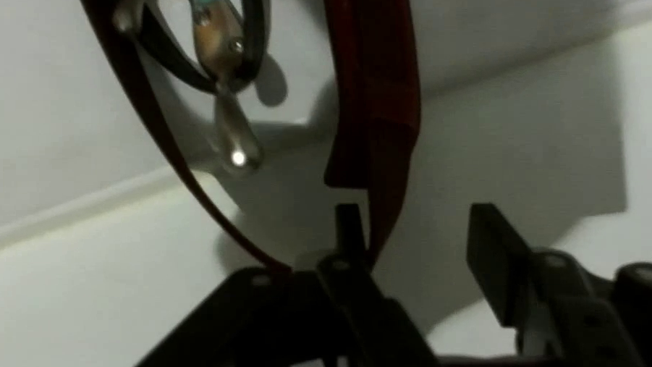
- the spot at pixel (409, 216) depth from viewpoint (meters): 0.205
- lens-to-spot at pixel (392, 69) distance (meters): 0.189
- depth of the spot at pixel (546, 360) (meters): 0.094
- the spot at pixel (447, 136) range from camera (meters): 0.209
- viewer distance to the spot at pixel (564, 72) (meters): 0.209
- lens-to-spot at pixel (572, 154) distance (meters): 0.203
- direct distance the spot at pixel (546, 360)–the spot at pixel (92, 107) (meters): 0.186
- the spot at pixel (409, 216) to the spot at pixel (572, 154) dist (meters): 0.066
